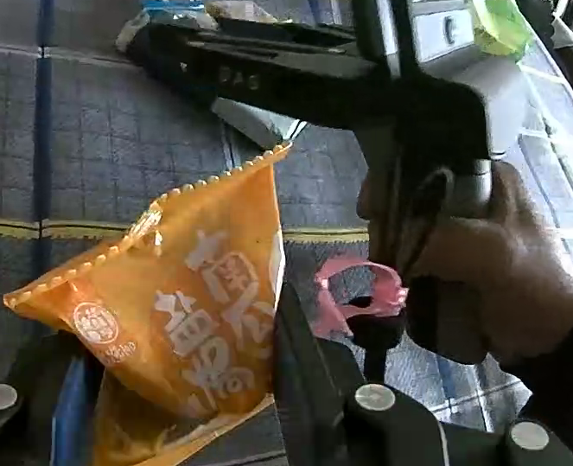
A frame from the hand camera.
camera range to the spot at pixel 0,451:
6.6 centimeters
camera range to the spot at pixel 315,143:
32.6 centimeters
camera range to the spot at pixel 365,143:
18.8 centimeters
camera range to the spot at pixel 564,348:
21.9 centimeters
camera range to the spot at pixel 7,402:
7.2 centimeters
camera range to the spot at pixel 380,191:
21.8 centimeters
